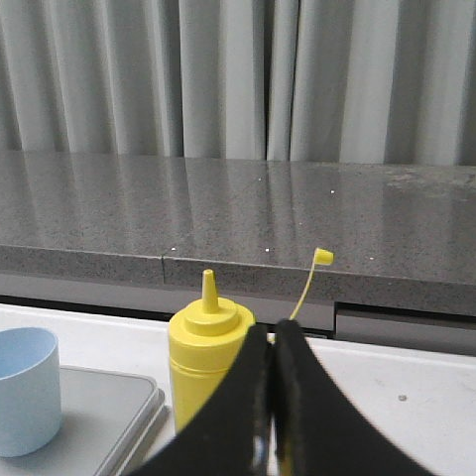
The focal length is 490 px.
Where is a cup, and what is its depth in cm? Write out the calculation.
Position in the image: (22, 354)
Edge pixels: (6, 330), (12, 456)
Apparent span = sqrt((12 - 6)^2 + (456 - 330)^2) = 126 px
Physical span: about 10.0 cm
Distance = focal length * physical span / apparent span = 490 * 10.0 / 126 = 38.9 cm
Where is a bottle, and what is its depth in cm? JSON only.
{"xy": [207, 331], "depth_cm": 32.6}
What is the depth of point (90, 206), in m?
0.844
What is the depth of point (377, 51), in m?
1.092
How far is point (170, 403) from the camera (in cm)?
51.2
